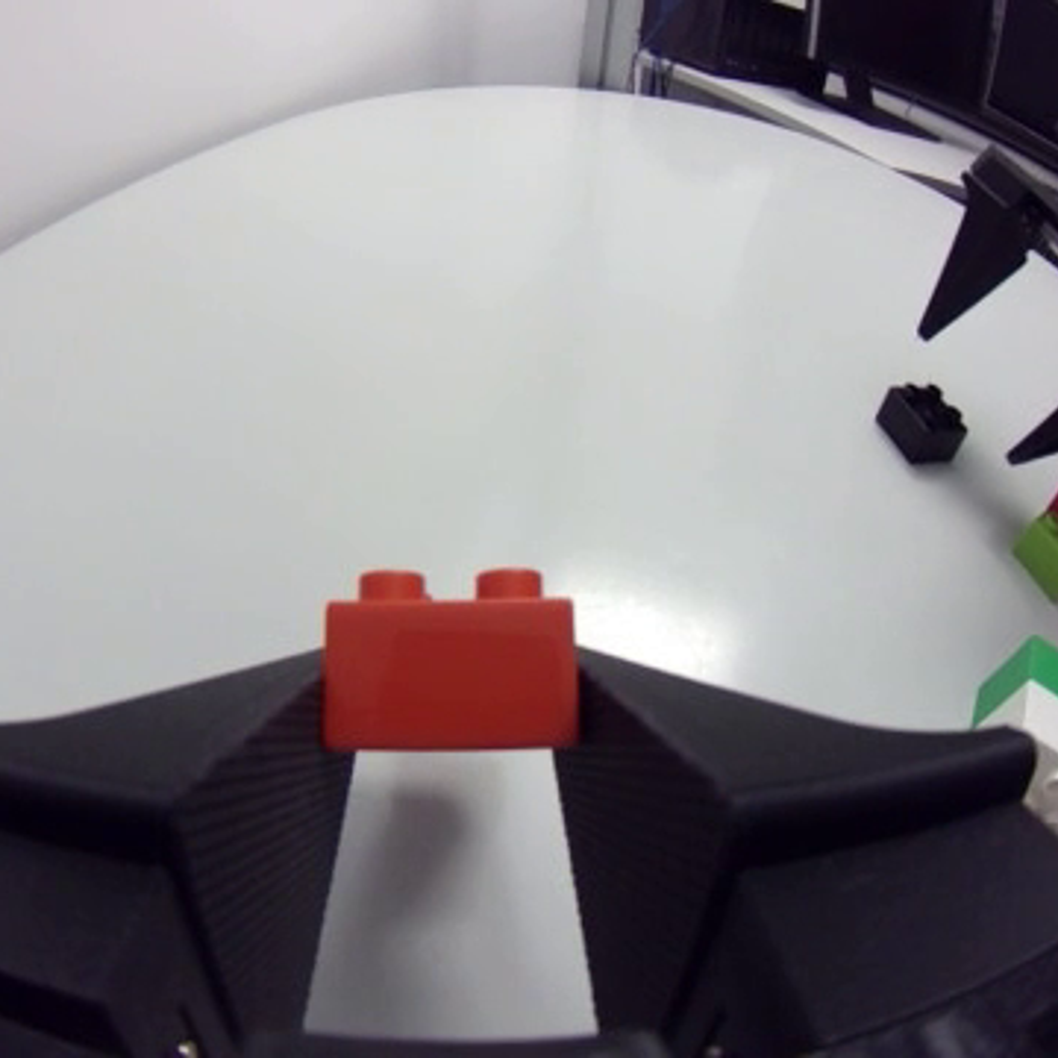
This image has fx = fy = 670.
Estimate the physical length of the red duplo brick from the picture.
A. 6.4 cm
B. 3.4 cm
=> B
